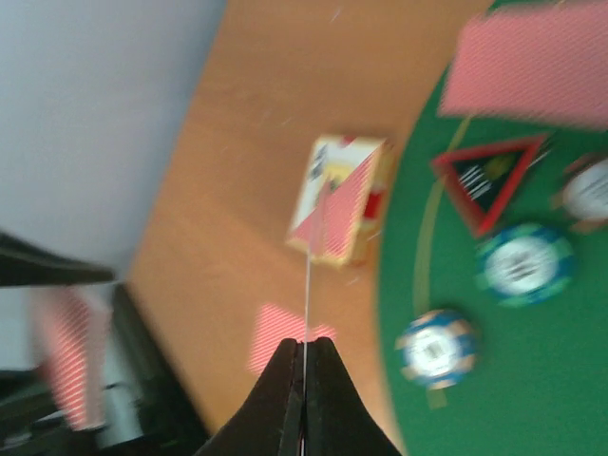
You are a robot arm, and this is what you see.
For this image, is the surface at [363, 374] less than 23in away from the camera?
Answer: yes
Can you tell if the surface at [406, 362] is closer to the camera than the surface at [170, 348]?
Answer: yes
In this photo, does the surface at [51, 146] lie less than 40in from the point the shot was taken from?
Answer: yes
